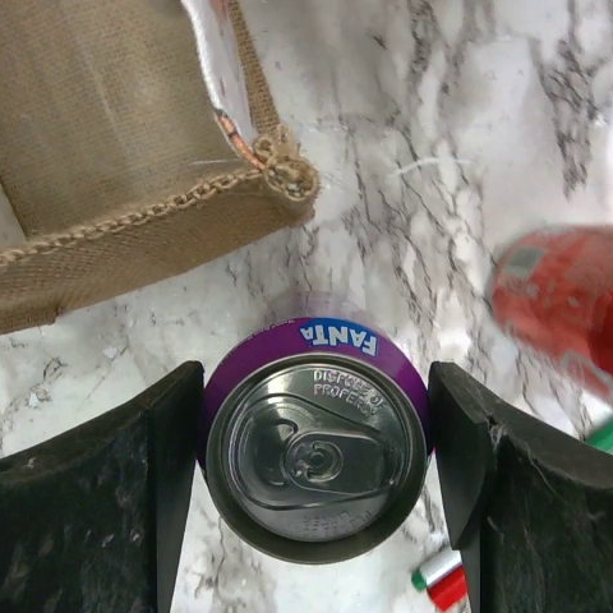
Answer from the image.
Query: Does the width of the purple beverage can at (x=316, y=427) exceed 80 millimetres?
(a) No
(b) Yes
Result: a
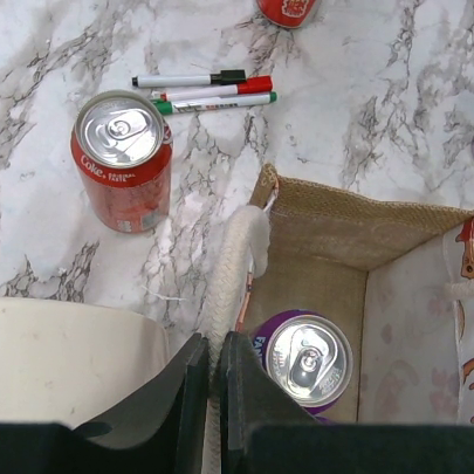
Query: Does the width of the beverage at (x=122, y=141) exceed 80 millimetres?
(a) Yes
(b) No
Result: b
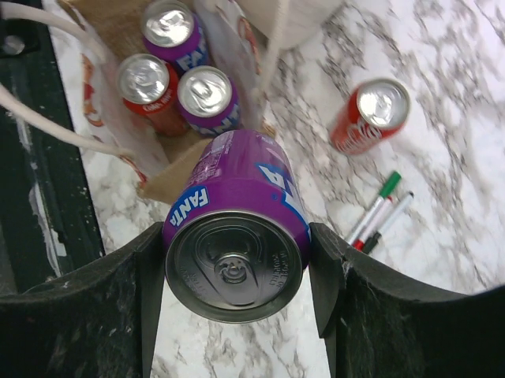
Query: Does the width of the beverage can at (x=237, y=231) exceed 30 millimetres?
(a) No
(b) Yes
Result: b
